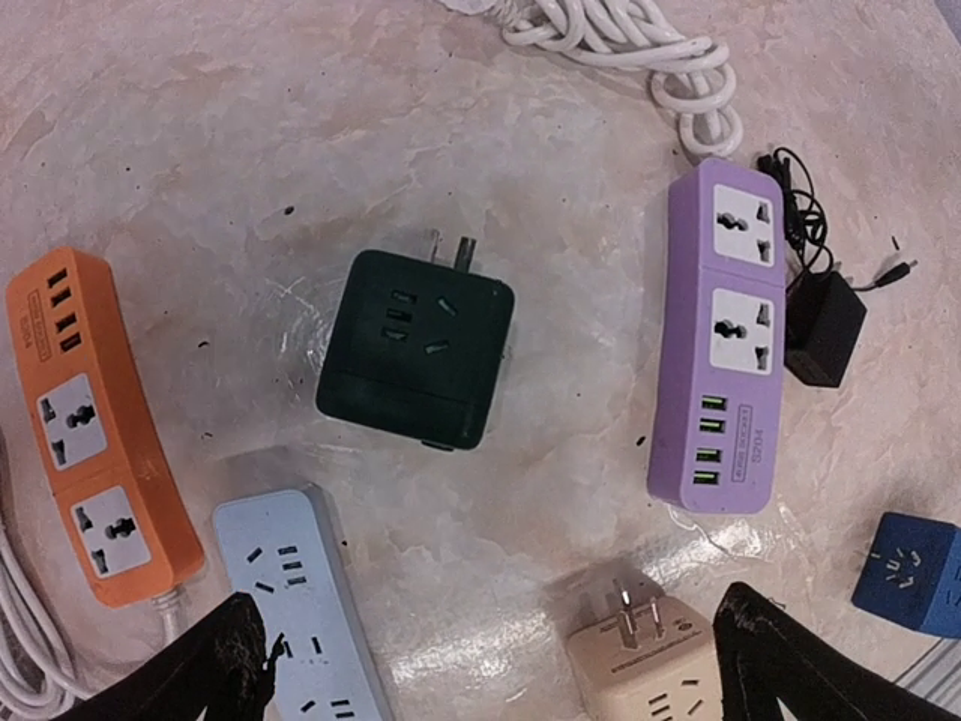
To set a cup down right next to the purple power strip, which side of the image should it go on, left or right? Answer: Right.
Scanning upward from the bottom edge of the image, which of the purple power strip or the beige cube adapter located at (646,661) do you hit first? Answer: The beige cube adapter.
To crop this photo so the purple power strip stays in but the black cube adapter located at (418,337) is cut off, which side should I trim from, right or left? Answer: Left.
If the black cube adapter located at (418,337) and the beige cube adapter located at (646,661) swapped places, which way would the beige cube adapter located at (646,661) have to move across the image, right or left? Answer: Left.
